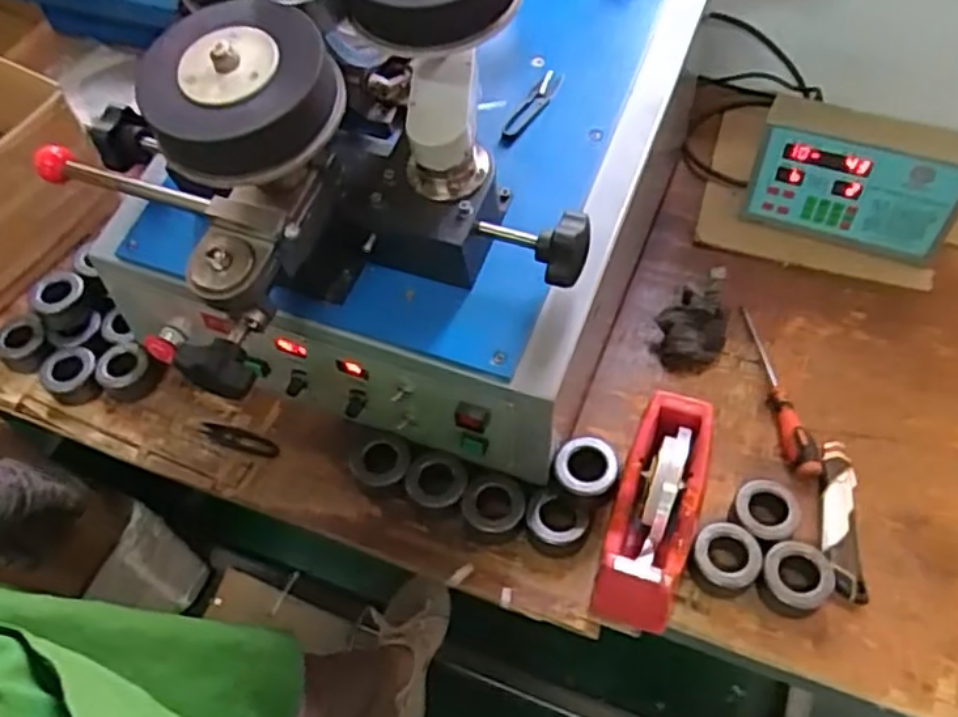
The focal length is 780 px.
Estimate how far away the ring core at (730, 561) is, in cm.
72.5
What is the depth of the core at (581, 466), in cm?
73.7
